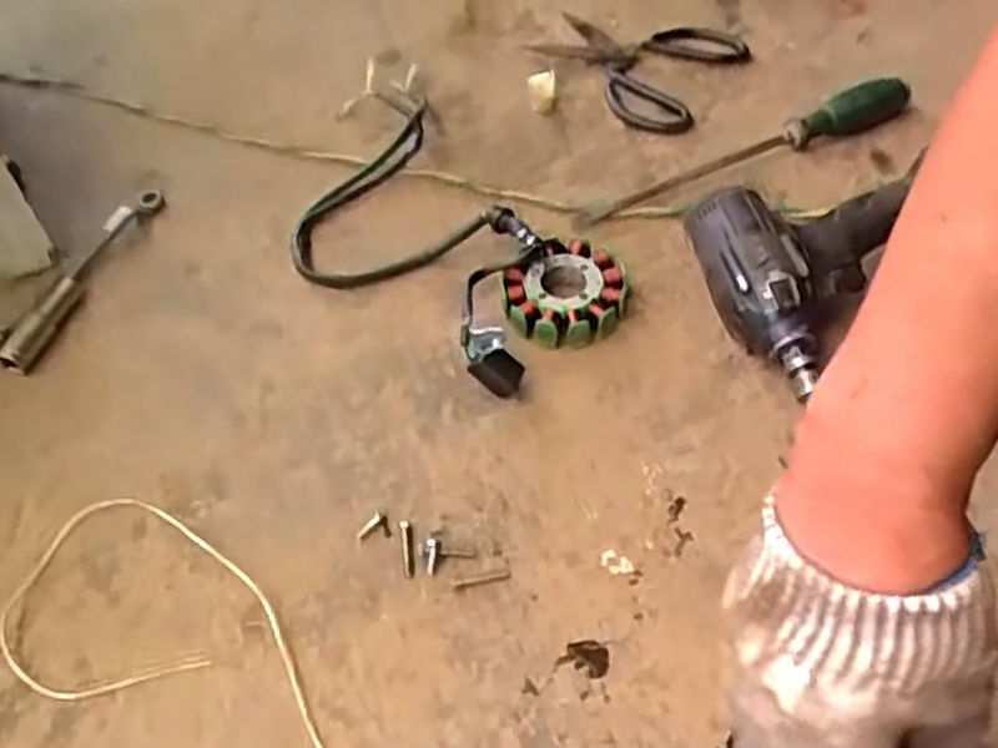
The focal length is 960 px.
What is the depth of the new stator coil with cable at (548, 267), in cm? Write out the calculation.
Edge pixels: (349, 177), (607, 334)
True size across the line of sight ~ 21.8 cm
Apparent size = sqrt((607 - 349)**2 + (334 - 177)**2) = 302 px
Depth = focal length * true size / apparent size = 960 * 21.8 / 302 = 69.3 cm
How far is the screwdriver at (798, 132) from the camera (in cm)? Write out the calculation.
Edge pixels: (593, 224), (906, 83)
True size across the line of sight ~ 27.5 cm
Apparent size = sqrt((906 - 593)**2 + (224 - 83)**2) = 343 px
Depth = focal length * true size / apparent size = 960 * 27.5 / 343 = 77.0 cm
